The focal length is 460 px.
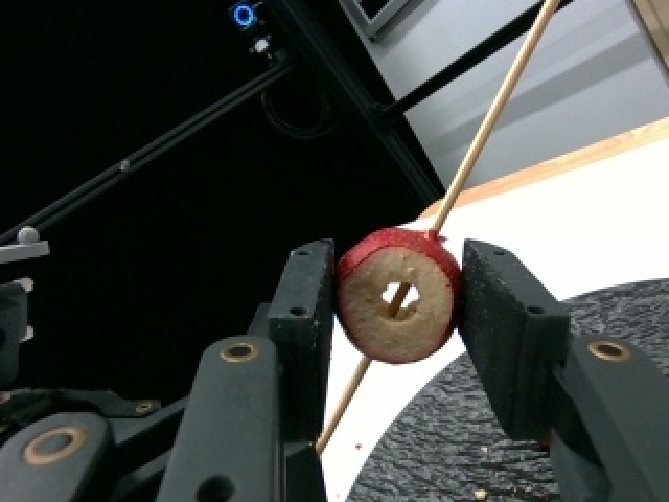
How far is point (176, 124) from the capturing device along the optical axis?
48.94 inches

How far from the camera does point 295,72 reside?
55.37 inches

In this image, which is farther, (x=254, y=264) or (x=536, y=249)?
(x=254, y=264)

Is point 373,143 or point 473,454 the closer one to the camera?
point 473,454

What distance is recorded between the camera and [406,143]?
61.67 inches

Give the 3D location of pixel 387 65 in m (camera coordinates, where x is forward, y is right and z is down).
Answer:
(1.576, 0.189, -0.648)

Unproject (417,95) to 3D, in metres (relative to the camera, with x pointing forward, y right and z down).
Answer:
(1.296, 0.240, -0.450)

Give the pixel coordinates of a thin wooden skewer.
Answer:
(490, 116)

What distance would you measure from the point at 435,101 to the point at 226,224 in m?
0.843

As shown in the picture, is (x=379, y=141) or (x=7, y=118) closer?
(x=7, y=118)

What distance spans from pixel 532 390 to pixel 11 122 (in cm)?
129.4

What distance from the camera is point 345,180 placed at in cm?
150.0

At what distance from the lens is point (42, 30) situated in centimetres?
111.5

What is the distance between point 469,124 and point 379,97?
0.327 meters

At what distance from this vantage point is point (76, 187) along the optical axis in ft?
3.661

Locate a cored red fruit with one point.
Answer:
(400, 293)

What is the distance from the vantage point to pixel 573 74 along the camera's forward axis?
4.074 feet

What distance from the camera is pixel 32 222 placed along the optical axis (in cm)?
104.6

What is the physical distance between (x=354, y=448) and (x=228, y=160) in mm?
1146
